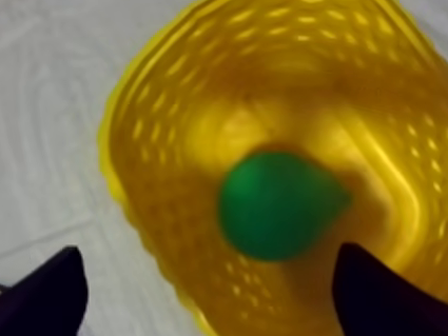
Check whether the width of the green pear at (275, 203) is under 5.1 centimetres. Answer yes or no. no
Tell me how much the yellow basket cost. I can't tell the basket's price from the photo.
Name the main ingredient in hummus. Chickpeas.
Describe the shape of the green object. Rounded, tapering to a point.
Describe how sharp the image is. Blurry and out of focus.
